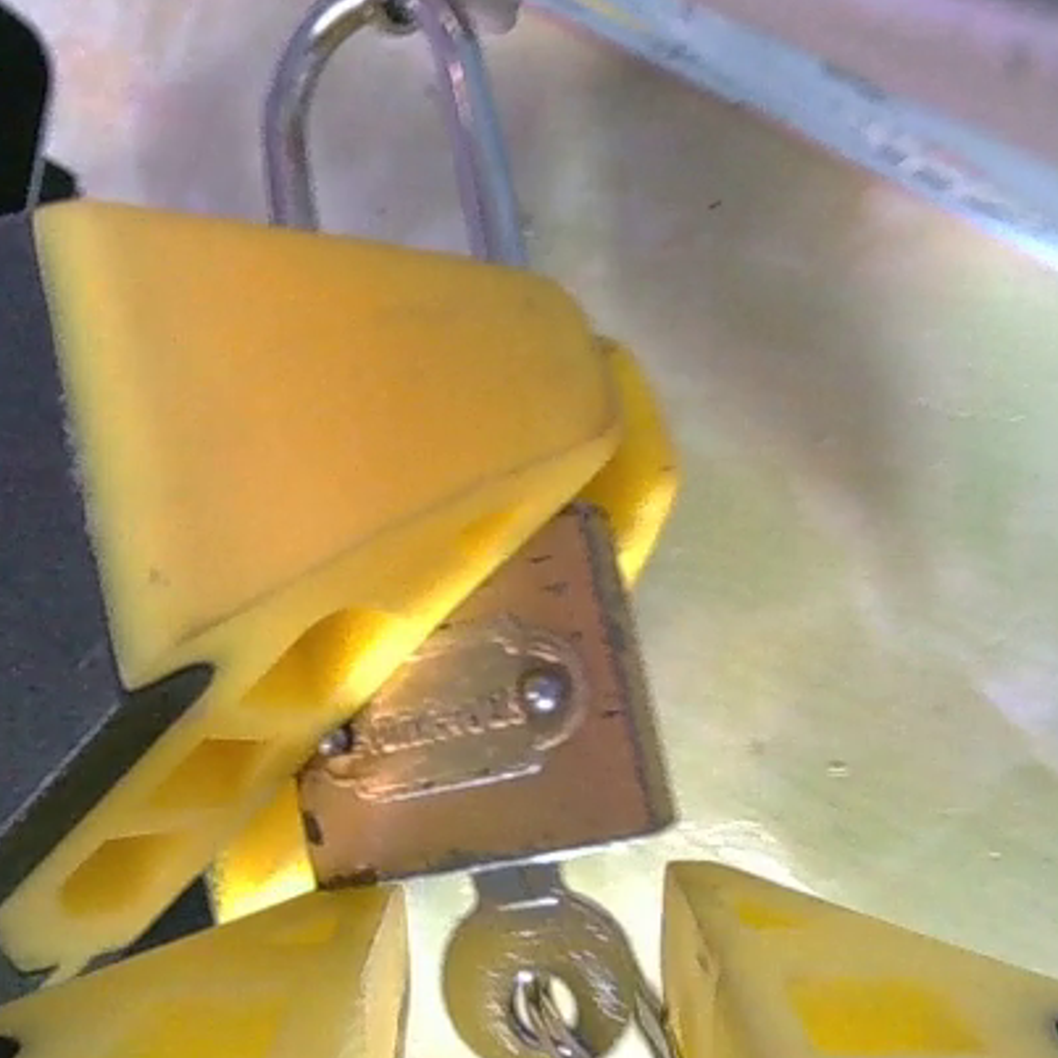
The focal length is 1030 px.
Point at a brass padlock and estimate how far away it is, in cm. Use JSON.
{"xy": [493, 698], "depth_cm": 7.6}
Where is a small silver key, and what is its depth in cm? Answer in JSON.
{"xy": [535, 982], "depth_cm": 8.3}
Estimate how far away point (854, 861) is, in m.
0.105
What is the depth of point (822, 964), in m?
0.072
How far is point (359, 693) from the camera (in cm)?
7.8
